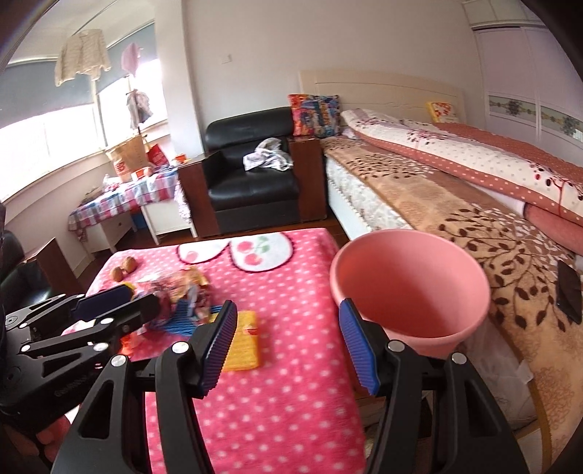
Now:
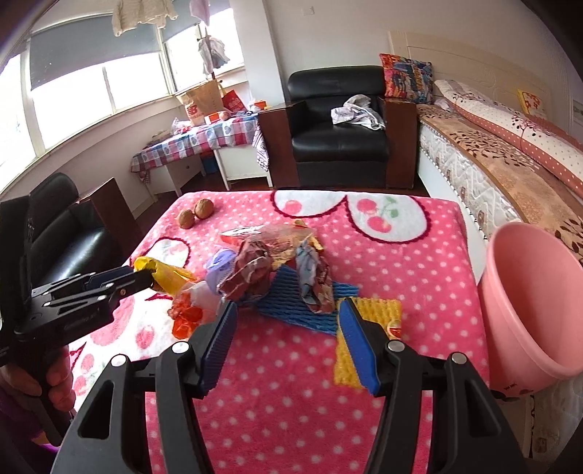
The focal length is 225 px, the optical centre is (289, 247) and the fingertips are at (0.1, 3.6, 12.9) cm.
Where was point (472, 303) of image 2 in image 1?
[319, 304]
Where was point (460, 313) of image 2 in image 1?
[308, 313]
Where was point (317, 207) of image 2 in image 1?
[209, 254]
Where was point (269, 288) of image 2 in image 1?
[171, 316]
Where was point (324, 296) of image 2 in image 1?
[202, 314]
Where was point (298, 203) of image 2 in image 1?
[195, 252]
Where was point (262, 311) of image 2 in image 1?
[168, 330]
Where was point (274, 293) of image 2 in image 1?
[176, 318]
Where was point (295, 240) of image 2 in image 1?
[184, 279]
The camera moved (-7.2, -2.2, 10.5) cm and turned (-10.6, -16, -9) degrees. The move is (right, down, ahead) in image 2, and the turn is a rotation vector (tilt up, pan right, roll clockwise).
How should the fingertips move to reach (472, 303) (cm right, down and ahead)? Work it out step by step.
Match in image 1: (319, 304)
Lens distortion: too large to triangulate
Depth ≈ 16.1 cm
Right of the camera ≈ 17.9 cm
Down from the camera ≈ 5.5 cm
From the fingertips = (right, down, depth) − fingertips = (17.9, 5.5, 16.1) − (0.1, 3.6, 12.9) = (17.8, 1.9, 3.2) cm
Between the fingers? no
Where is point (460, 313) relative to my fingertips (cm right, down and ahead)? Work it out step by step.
Match in image 1: (308, 313)
Lens distortion: too large to triangulate
Depth ≈ 16.1 cm
Right of the camera ≈ 16.3 cm
Down from the camera ≈ 6.3 cm
From the fingertips = (right, down, depth) − fingertips = (16.3, 6.3, 16.1) − (0.1, 3.6, 12.9) = (16.2, 2.7, 3.2) cm
Between the fingers? no
